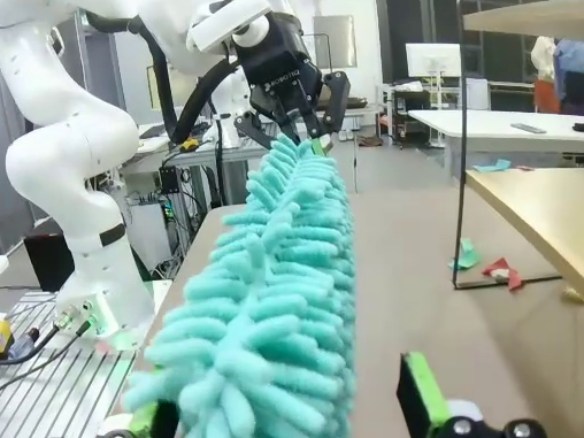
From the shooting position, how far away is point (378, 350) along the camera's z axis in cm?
42.5

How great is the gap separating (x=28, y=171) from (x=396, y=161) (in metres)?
4.203

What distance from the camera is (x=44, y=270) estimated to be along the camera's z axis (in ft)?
6.549

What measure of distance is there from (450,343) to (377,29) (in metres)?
6.334

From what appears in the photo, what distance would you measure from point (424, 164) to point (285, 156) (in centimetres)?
422.1

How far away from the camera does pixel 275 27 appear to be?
392 millimetres

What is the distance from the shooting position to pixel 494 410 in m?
0.322

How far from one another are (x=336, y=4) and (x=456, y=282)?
6096 millimetres

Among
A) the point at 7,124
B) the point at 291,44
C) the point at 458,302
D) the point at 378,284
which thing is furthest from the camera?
the point at 7,124

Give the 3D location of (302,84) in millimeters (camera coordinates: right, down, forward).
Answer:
(12, -141, 417)

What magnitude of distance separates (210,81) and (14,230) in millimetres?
4245

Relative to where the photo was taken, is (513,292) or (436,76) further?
(436,76)

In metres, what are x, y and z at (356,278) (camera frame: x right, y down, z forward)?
(0.091, 0.083, 0.568)

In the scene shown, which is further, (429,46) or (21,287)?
(429,46)

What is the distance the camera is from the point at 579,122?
174.5 cm

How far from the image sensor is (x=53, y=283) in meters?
2.028

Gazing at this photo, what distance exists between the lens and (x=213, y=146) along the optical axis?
6.850 feet

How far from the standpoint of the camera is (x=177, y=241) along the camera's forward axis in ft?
7.674

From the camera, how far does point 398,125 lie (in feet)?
17.277

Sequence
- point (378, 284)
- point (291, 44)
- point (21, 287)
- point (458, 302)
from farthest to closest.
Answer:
1. point (21, 287)
2. point (378, 284)
3. point (458, 302)
4. point (291, 44)

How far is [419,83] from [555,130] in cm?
367.1

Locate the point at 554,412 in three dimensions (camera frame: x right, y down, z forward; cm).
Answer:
(25.1, 17.6, 30.4)
